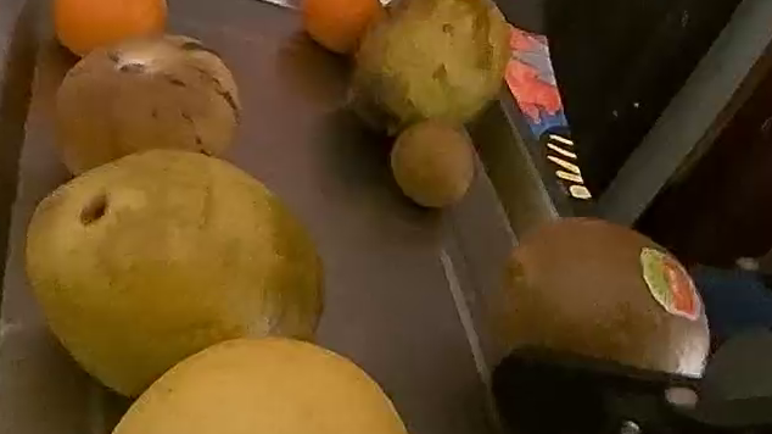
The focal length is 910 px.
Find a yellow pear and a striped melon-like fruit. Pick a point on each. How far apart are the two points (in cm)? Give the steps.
Yellow pear: at (169, 271), depth ≈ 16.9 cm
Striped melon-like fruit: at (145, 106), depth ≈ 21.9 cm
Offset in the image plane ≈ 4.0 cm
Depth offset = 21.9 - 16.9 = 5.0 cm
Total distance = sqrt(offset in the image plane^2 + depth offset^2) = sqrt(4.0^2 + 5.0^2) = 6.4 cm
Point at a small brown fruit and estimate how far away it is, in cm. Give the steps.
Position in the image: (431, 163)
Opposite edges: (432, 120), (432, 210)
Size in the image = 210 - 120 = 90 px
True size ≈ 2.9 cm
Depth = focal length * true size / size in the image = 910 * 2.9 / 90 = 29.3 cm
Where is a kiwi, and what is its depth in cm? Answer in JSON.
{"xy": [602, 301], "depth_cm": 20.0}
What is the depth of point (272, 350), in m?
0.131
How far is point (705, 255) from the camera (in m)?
0.945
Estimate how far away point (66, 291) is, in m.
0.174
